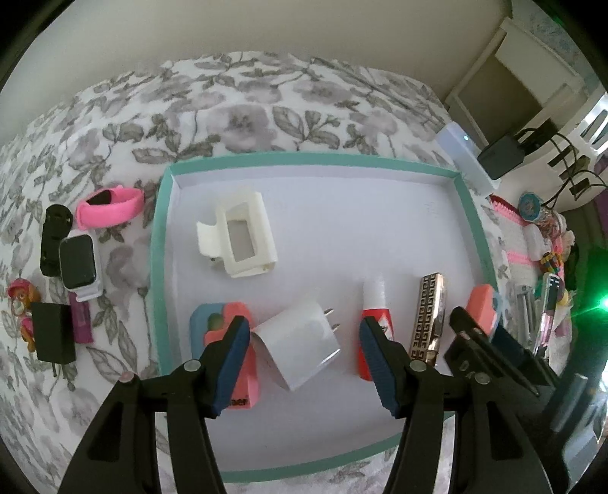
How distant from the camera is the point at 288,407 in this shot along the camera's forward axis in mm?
146

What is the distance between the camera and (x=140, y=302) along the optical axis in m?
0.148

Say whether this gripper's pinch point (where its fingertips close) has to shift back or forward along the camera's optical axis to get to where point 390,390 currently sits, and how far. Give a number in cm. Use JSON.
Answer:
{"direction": "back", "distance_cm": 5.5}

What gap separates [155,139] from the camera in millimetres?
184

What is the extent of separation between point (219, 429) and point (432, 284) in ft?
0.674

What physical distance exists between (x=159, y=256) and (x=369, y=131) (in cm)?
24.3

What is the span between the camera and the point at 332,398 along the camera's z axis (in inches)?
6.00

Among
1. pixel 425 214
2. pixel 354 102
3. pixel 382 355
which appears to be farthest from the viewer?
pixel 354 102

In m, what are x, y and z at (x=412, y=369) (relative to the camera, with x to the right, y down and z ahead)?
(0.042, 0.042, 0.076)

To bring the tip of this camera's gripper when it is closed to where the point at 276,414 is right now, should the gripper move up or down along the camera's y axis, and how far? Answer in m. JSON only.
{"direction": "down", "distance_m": 0.076}

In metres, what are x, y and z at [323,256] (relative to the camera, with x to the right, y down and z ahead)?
(0.016, -0.004, 0.180)

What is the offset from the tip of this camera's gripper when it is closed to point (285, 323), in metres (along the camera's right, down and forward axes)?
(-0.009, -0.001, -0.007)

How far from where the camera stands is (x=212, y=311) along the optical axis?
0.137 meters

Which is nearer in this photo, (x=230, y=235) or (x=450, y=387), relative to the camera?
(x=450, y=387)

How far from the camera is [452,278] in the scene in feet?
0.659

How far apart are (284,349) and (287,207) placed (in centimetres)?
11.3

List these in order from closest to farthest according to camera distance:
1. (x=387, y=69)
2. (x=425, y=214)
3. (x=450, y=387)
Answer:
1. (x=450, y=387)
2. (x=425, y=214)
3. (x=387, y=69)

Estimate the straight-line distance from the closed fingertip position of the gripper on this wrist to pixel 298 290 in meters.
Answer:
0.042

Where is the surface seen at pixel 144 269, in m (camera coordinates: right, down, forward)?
(-0.126, 0.007, 0.155)

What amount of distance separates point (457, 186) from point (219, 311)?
26.9 centimetres

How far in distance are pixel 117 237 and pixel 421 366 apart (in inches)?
9.11

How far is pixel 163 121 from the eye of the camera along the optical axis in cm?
18.6

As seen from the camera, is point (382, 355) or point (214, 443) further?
point (214, 443)

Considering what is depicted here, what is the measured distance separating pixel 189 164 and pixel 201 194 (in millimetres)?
30

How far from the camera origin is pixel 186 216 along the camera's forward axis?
170mm

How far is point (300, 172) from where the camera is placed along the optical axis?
7.47 inches

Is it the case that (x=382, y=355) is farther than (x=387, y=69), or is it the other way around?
(x=387, y=69)
